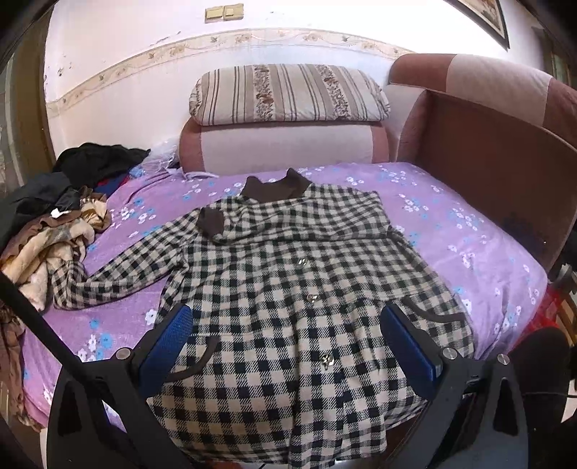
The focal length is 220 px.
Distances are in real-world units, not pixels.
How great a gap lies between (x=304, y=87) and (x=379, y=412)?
0.893 metres

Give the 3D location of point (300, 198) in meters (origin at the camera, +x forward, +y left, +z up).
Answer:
(0.489, -0.030, 0.093)

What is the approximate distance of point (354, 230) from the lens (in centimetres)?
40.4

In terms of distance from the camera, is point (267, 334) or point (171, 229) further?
point (171, 229)

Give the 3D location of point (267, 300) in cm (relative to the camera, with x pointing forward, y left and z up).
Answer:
(29.0, 2.6, -8.1)

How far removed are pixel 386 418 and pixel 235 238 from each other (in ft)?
1.204

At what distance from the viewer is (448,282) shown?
0.972 feet

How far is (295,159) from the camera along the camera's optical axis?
0.735 m

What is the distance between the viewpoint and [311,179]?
0.635 meters

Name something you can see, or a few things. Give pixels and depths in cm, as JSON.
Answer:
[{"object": "black-and-cream checked coat", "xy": [289, 296], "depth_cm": 29.5}, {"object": "purple flowered bed cover", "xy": [468, 234], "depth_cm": 40.0}, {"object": "striped cushion", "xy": [289, 94], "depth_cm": 65.0}]

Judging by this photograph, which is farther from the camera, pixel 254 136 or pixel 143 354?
pixel 254 136

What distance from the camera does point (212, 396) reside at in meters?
0.187

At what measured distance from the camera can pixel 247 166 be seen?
0.724 m

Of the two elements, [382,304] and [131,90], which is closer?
[382,304]

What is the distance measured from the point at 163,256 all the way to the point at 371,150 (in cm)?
78.0

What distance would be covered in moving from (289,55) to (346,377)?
110.0 centimetres

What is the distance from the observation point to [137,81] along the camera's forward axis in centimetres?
64.2

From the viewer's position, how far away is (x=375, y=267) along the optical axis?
1.097ft
